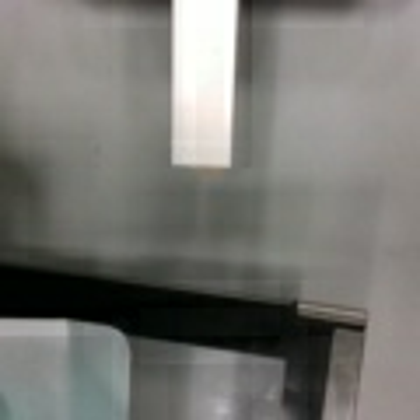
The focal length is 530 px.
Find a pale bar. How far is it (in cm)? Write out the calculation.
Position in the image: (204, 82)
Edges: (173, 84), (232, 84)
Span in pixels = 232 - 173 = 59 px
Real span ~ 1.9 cm
Distance from the camera = focal length * real span / span in pixels = 530 * 1.9 / 59 = 17.1 cm
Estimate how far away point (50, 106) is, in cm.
24.6
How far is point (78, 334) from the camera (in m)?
0.19
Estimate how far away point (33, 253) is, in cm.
26.0
